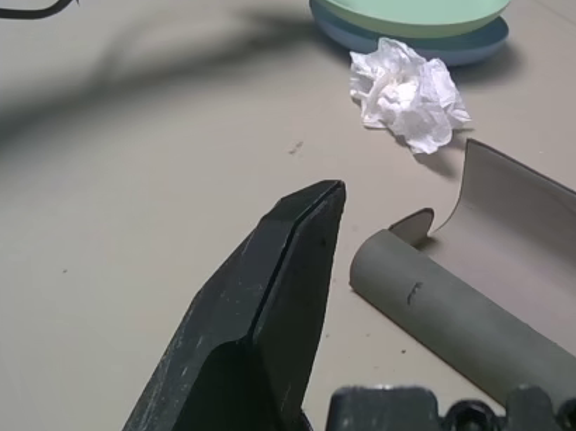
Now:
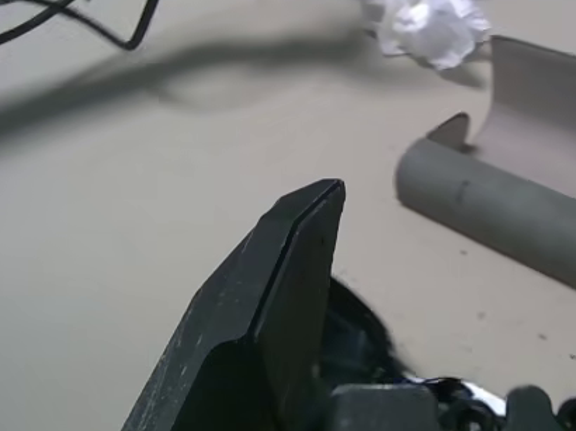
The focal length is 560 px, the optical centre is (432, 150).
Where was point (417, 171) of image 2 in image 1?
[374, 263]
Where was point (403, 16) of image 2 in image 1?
[390, 93]
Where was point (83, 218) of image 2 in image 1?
[33, 253]
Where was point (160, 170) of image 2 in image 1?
[122, 214]
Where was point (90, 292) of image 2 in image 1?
[22, 338]
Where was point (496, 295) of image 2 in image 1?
hidden
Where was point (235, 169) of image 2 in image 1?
[196, 224]
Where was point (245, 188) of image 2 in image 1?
[202, 248]
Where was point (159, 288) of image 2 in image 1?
[95, 344]
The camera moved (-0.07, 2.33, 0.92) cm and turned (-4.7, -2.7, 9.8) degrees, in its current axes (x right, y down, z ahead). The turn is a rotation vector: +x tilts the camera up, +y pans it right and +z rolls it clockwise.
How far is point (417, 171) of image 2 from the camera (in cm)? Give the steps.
In image 1: (374, 263)
Lens distortion: small
Corrected for the turn = (374, 263) rotated by (4.7, 2.7, -9.8) degrees = (417, 222)
Shift in y = 222 - 171 = 51 px
Pixels from centre = 222 - 150 = 72 px
Depth = (focal length * move down - pixels from centre * move ahead) / shift = (560 * 2.33 - 72 * 0.92) / 51 = (1304.8 - 66.24) / 51 = 1238.56 / 51 = 24.3 cm
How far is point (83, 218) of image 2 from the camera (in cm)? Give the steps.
In image 1: (33, 253)
Lens distortion: too large to triangulate
Depth ≈ 24.4 cm
